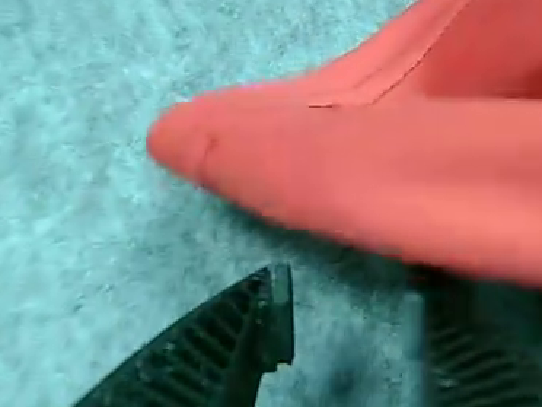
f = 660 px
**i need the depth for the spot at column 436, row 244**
11.2 centimetres.

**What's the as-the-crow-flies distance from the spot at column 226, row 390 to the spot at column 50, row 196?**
8.8 centimetres.

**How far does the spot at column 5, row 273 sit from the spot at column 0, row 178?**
2.4 centimetres.

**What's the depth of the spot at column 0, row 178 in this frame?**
16.9 centimetres.

